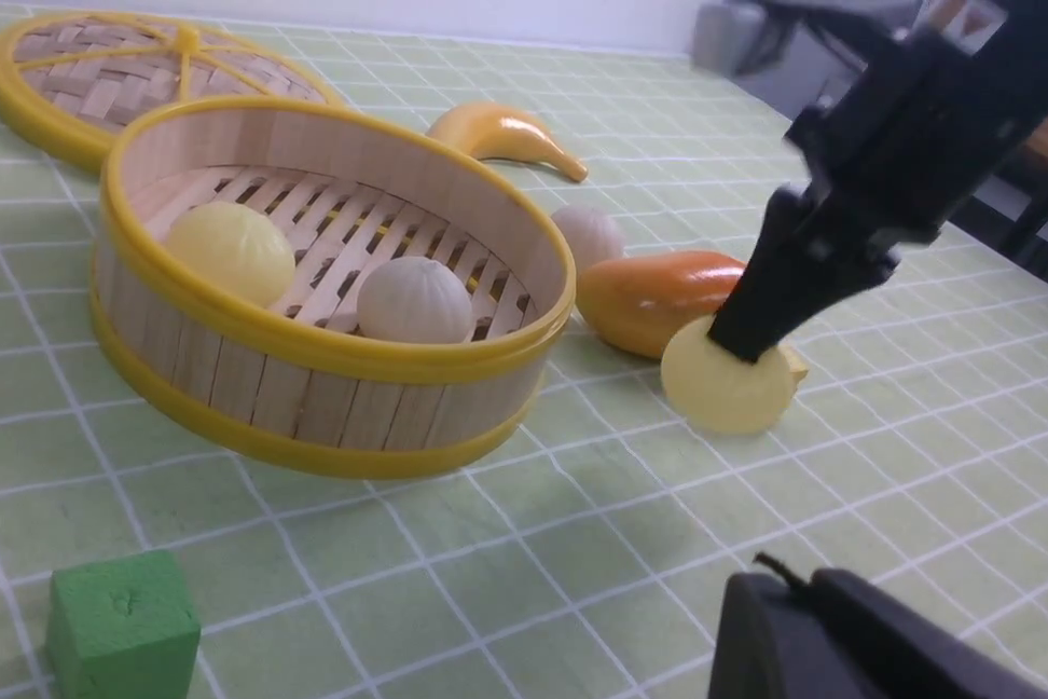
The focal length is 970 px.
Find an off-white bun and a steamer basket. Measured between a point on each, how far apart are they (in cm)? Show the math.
Off-white bun: at (414, 300), depth ≈ 40.7 cm
Steamer basket: at (281, 389), depth ≈ 37.3 cm
Difference across the image ≈ 6.3 cm
Depth difference = 40.7 − 37.3 = 3.4 cm
Total distance = √(difference across the image² + depth difference²) = √(6.3² + 3.4²) = 7.2 cm
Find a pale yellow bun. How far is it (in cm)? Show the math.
Pixel: (230, 254)
Opposite edges: (177, 218), (292, 280)
Span in the image = √((292 − 177)² + (280 − 218)²) = 131 px
Real span ≈ 5.4 cm
Depth = focal length × real span / span in the image = 970 × 5.4 / 131 = 40.0 cm
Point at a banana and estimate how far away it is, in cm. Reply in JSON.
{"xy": [502, 133], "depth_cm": 68.3}
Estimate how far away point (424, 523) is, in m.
0.391
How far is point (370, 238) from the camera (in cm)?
50.5
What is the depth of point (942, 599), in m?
0.452
